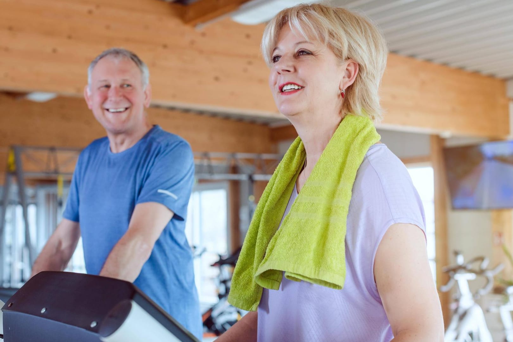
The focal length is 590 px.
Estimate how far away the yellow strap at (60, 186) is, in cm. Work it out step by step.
Opposite edges: (60, 174), (60, 198)
Real size ≈ 30.8 cm
Size in the image = 198 - 174 = 24 px
Distance = focal length × real size / size in the image = 590 × 30.8 / 24 = 757.2 cm
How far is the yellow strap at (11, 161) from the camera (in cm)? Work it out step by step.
Opposite edges: (11, 148), (11, 171)
Real size ≈ 27.1 cm
Size in the image = 171 - 148 = 23 px
Distance = focal length × real size / size in the image = 590 × 27.1 / 23 = 695.2 cm
